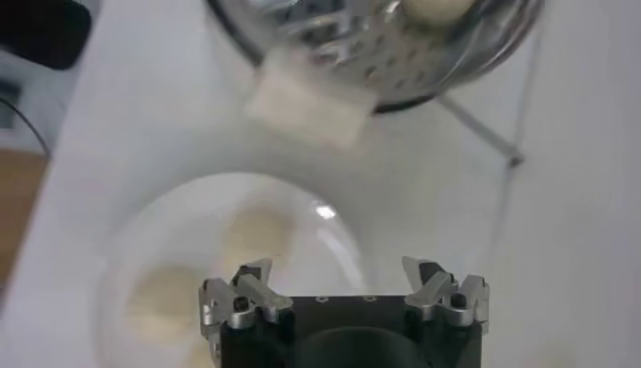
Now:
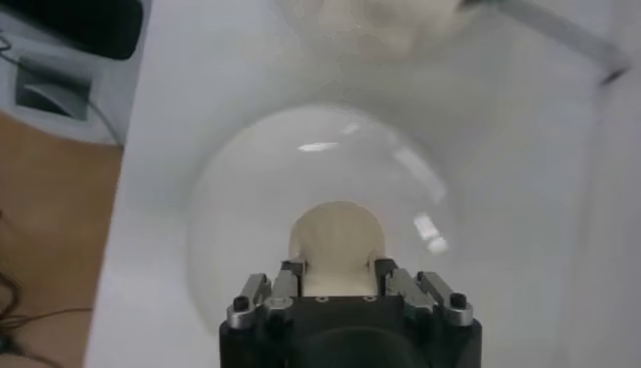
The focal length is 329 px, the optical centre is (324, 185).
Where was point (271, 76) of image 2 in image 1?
[207, 134]
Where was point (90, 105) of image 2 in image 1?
[18, 113]
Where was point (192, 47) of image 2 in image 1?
[127, 98]
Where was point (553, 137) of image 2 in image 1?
[462, 211]
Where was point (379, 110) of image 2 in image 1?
[308, 175]
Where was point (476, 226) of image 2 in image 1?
[388, 289]
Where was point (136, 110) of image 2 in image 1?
[58, 156]
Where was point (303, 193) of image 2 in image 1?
[228, 250]
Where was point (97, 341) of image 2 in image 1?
out of view
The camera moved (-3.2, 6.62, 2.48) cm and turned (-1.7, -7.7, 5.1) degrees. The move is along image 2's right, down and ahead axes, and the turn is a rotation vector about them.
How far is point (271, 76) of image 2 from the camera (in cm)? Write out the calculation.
Same point in image 1: (207, 134)
Lens distortion: small
Without the rotation = (207, 134) rotated by (1.7, 7.7, -5.1) degrees = (250, 134)
Disparity in y = 134 - 76 = 58 px
Pixels from centre = 134 - 185 = -51 px
Depth = (focal length * move down - pixels from centre * move ahead) / disparity = (329 * 6.62 - (-51) * 2.48) / 58 = (2177.98 - (-126.48)) / 58 = 2304.46 / 58 = 39.7 cm
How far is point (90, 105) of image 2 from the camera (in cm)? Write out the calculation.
Same point in image 1: (18, 113)
Lens distortion: small
Without the rotation = (18, 113) rotated by (1.7, 7.7, -5.1) degrees = (86, 134)
Disparity in y = 134 - 105 = 29 px
Pixels from centre = 134 - 185 = -51 px
Depth = (focal length * move down - pixels from centre * move ahead) / disparity = (329 * 6.62 - (-51) * 2.48) / 29 = (2177.98 - (-126.48)) / 29 = 2304.46 / 29 = 79.5 cm
